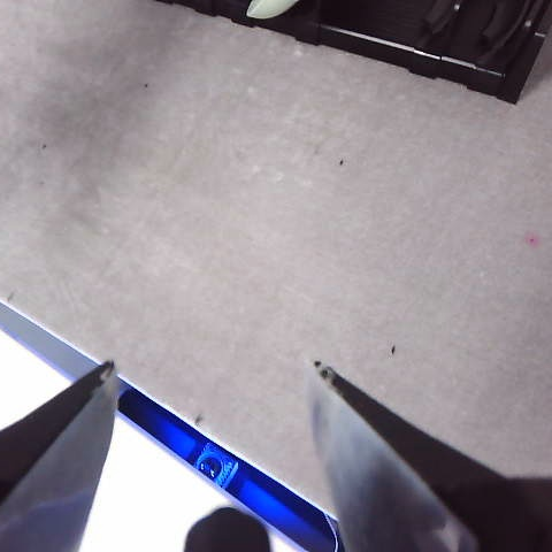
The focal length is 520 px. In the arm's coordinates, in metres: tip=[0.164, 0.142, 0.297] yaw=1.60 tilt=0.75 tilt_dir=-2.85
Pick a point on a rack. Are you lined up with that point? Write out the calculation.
Rack: pixel (419, 35)
Spot straight below the gripper: (305, 434)
Gap right in the picture: about 0.115 m
Gap up in the picture: about 0.332 m
Picture right, in the arm's axes = (cos(yaw), sin(yaw)) = (cos(1.60), sin(1.60)) = (-0.029, 1.000)
Picture up, in the arm's axes = (-sin(yaw), cos(yaw)) = (-1.000, -0.029)
Move = gap right * picture right + gap up * picture up = 0.115 * (-0.029, 1.000) + 0.332 * (-1.000, -0.029) = (-0.335, 0.105) m
Target = tip + move = (0.164, 0.142) + (-0.335, 0.105) = (-0.171, 0.247) m
Length of the move = sqrt((-0.335)^2 + 0.105^2) = 0.351 m
Lined up (within 0.02 m)? 0.351 >= 0.02, so no
